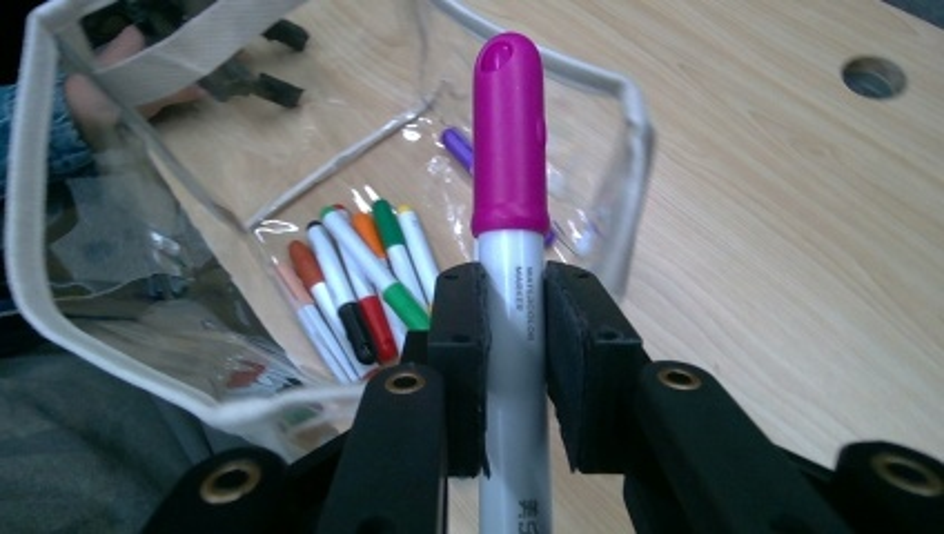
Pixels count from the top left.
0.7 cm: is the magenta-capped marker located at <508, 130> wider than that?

Yes.

